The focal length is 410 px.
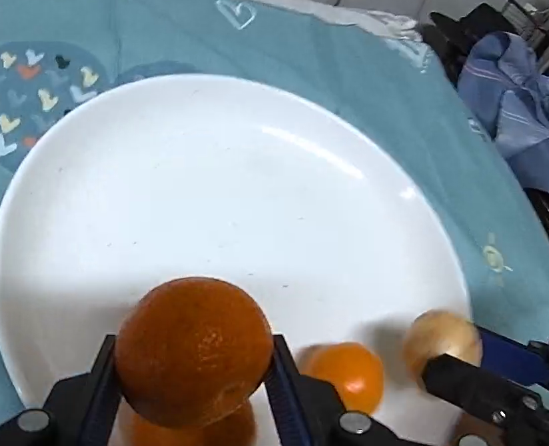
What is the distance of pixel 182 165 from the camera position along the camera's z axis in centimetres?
22.8

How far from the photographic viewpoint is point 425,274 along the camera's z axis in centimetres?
24.8

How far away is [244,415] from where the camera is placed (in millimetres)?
132

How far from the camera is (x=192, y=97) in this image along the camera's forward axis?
23.8cm

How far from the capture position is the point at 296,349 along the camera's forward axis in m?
0.197

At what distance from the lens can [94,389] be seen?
83mm

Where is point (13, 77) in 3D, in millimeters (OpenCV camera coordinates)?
(-159, -96, 208)

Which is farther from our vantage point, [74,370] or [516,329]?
[516,329]

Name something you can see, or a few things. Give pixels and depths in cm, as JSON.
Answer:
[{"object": "round rough-skinned orange", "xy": [192, 350], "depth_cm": 8.8}]

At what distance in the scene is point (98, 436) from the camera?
7.5 cm

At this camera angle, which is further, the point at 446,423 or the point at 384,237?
the point at 384,237

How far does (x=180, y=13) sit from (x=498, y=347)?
1.137 ft

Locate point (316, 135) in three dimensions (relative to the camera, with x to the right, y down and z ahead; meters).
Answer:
(0.029, -0.058, 0.270)

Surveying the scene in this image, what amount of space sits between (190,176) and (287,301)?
0.287 feet

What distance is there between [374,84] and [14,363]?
0.377 m

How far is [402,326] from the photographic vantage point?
0.757ft

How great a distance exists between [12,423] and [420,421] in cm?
18.9

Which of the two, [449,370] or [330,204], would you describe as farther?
[330,204]
